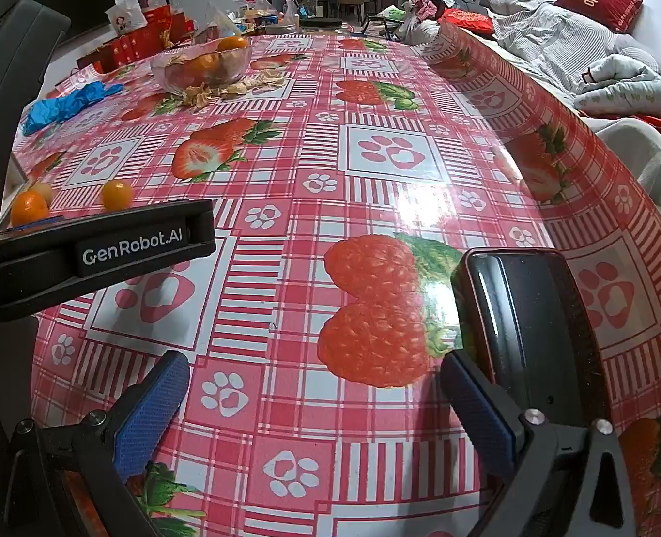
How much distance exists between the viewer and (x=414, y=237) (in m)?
0.153

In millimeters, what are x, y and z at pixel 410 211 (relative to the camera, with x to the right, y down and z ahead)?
(46, -32, 165)

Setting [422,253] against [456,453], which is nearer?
[456,453]

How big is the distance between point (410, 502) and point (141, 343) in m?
0.130

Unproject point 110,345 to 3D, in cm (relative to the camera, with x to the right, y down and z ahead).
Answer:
(-10.3, 3.6, 10.9)

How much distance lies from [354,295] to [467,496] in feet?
0.330

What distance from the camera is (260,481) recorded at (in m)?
0.084

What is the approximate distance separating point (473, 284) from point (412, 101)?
0.226 metres

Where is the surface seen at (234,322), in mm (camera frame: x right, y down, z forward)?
(-41, 23, 121)

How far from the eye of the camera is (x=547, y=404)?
9.0 centimetres

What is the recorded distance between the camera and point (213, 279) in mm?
133

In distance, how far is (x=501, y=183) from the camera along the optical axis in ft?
0.617

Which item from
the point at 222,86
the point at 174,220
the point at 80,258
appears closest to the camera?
the point at 80,258

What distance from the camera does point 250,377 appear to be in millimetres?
108

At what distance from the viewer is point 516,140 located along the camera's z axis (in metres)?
0.213

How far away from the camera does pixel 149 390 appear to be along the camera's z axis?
73 mm

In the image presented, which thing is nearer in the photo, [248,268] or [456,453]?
[456,453]

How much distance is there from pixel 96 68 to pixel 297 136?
1.896 metres

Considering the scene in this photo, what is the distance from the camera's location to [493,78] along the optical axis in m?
0.258

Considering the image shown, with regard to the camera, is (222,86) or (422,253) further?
(222,86)

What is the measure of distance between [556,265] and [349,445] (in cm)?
14.1

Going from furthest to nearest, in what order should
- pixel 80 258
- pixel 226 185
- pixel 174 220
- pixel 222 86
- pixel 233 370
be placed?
pixel 222 86
pixel 226 185
pixel 233 370
pixel 174 220
pixel 80 258

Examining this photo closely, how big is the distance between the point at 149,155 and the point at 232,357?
189 mm
